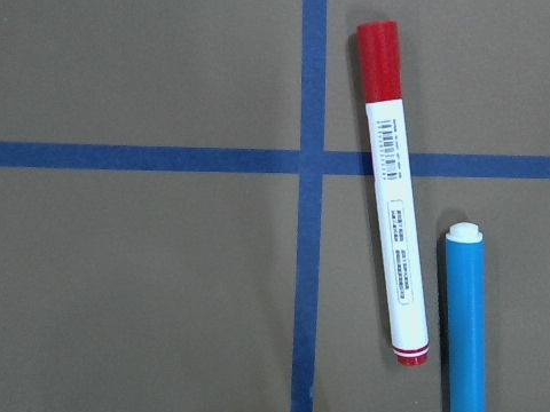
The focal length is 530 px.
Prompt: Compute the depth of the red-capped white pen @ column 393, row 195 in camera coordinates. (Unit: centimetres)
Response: 21 centimetres

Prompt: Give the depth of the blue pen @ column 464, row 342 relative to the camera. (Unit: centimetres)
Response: 23 centimetres

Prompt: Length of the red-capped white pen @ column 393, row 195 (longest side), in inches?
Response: 6 inches

